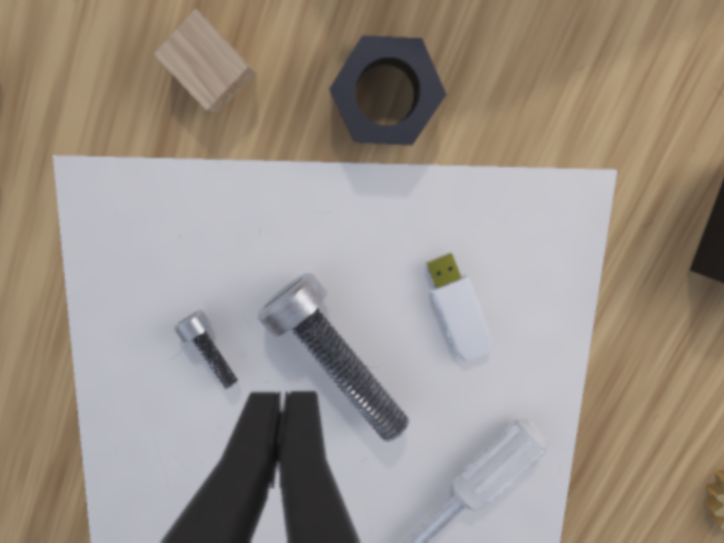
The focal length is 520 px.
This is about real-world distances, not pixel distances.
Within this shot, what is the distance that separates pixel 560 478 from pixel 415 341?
0.333 feet

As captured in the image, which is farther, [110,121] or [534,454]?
[534,454]

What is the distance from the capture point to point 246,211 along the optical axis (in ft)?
0.742

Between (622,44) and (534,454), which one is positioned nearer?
(622,44)

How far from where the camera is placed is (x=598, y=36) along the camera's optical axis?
21.5cm

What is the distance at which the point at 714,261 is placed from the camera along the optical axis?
225mm

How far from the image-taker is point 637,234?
9.25 inches

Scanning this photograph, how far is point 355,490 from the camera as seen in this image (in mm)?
261

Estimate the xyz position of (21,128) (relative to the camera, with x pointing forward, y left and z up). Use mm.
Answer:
(215, 147, 61)

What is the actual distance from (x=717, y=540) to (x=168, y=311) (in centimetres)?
29.3

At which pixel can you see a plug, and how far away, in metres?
[459, 308], 0.232 metres

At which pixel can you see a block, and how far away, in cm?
(205, 62), 19.4 cm

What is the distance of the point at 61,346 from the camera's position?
239mm

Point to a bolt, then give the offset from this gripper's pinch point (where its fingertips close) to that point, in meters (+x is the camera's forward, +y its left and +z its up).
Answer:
(332, 353), offset (0.094, -0.007, -0.001)

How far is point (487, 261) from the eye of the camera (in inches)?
9.25

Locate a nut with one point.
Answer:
[401, 59]

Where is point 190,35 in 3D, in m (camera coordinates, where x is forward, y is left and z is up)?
(0.191, 0.064, 0.088)

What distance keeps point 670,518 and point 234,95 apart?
289mm

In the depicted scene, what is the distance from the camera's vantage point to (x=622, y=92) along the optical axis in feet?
0.724

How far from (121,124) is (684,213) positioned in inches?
9.59
